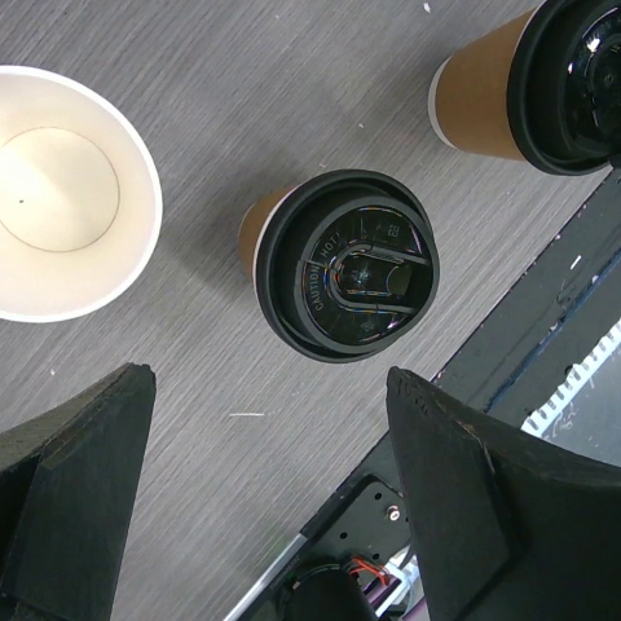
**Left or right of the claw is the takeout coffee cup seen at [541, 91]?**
right

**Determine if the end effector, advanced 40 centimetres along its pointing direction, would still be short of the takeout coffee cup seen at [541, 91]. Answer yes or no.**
no

